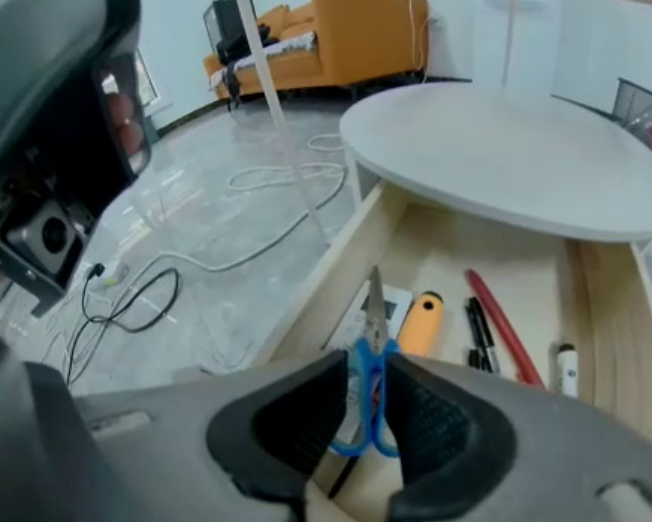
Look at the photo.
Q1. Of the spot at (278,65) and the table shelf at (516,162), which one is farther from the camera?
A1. the spot at (278,65)

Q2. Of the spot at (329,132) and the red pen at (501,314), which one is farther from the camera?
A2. the spot at (329,132)

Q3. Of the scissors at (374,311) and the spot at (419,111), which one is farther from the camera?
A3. the spot at (419,111)

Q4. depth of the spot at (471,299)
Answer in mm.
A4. ~168 mm

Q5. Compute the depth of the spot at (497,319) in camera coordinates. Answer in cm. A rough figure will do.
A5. ~15 cm

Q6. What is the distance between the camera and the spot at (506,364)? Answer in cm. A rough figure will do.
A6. ~14 cm

